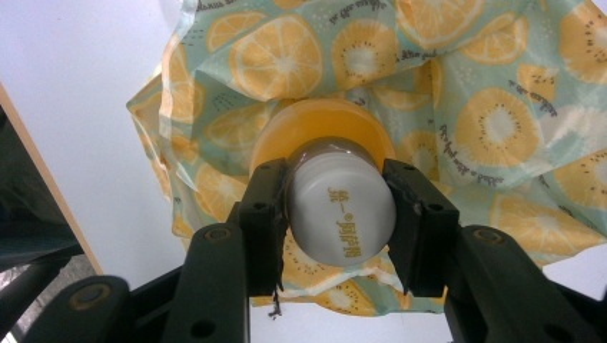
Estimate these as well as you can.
Measured from the camera, the farther of the drink bottle seen at [341, 207] and the surface at [335, 66] is the surface at [335, 66].
The distance between the lens and the surface at [377, 142] is 13.0 cm.
The fruit-patterned cloth bag seen at [460, 93] has a depth from the camera of 18.8 cm.
